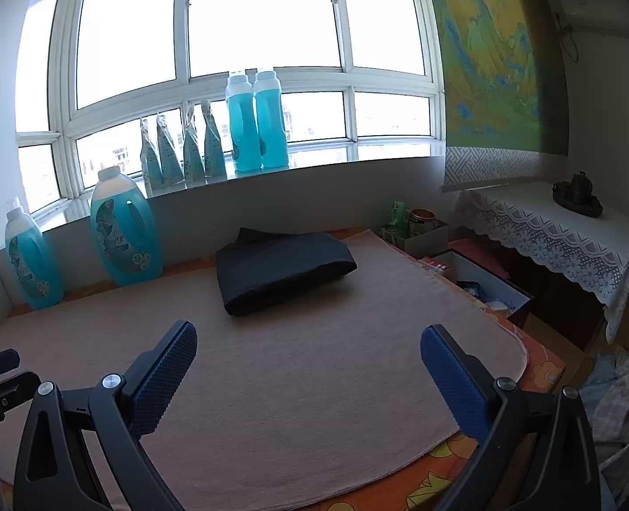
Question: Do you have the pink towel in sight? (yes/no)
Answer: yes

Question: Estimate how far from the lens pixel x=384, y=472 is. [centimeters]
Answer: about 18.5 centimetres

